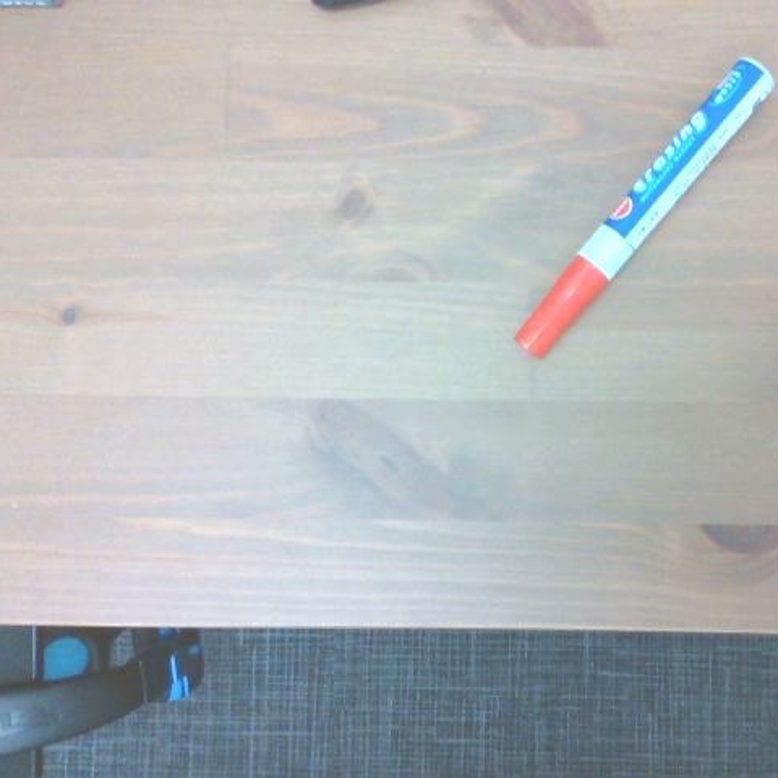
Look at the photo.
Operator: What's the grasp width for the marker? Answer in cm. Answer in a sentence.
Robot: I'd put it at 1.5 centimeters.
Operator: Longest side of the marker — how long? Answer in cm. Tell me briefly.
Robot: About 13.2 centimeters, I think.
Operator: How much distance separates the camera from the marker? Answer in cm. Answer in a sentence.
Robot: That's 35.5 centimeters.
